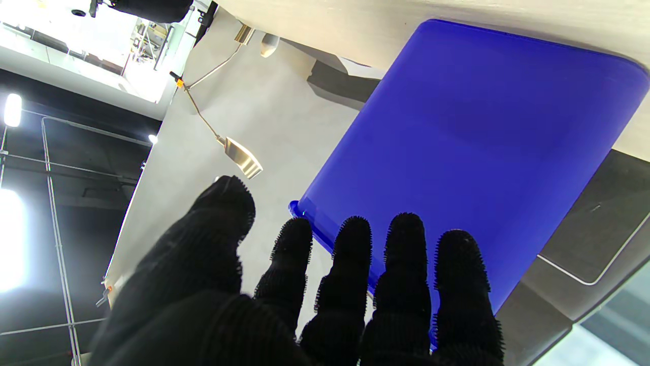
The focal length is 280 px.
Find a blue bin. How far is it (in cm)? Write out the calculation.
Pixel: (481, 135)
Endpoints: (377, 87), (561, 218)
Size in the image = √((561 - 377)² + (218 - 87)²) = 226 px
Physical size ≈ 19.6 cm
Depth = focal length · physical size / size in the image = 280 · 19.6 / 226 = 24.3 cm
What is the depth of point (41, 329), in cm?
211.6
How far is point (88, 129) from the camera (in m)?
4.916
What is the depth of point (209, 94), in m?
0.921
